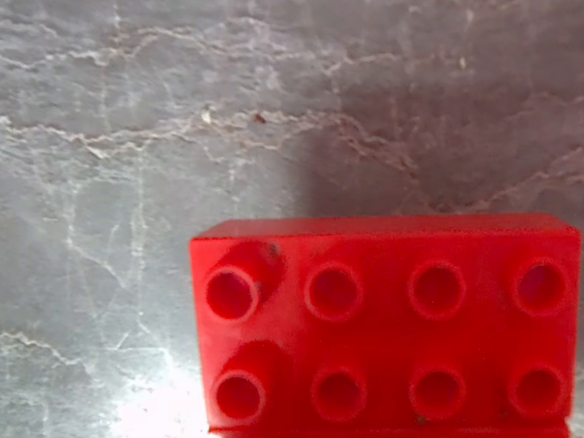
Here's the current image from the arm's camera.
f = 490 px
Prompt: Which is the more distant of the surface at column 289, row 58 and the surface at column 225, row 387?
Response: surface at column 289, row 58

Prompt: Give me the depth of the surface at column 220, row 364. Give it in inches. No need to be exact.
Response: 3

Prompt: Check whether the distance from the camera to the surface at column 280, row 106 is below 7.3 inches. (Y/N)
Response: Y.

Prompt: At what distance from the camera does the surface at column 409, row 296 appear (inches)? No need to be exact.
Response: 3

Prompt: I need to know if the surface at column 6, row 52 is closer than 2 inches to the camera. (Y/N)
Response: N.

